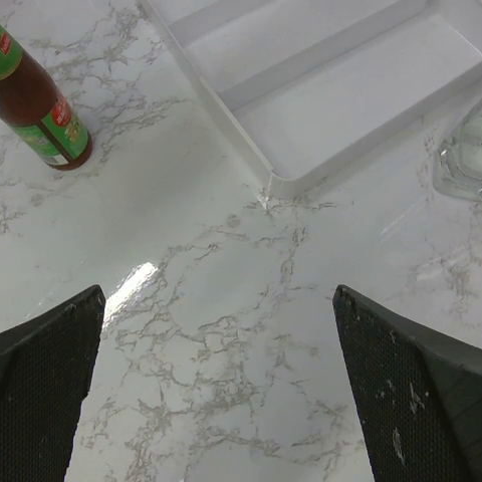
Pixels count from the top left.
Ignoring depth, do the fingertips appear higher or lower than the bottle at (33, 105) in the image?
Lower

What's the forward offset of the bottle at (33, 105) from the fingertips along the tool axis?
0.195m

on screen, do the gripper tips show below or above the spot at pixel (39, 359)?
Above

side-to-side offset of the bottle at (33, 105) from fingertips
Left: 0.142m

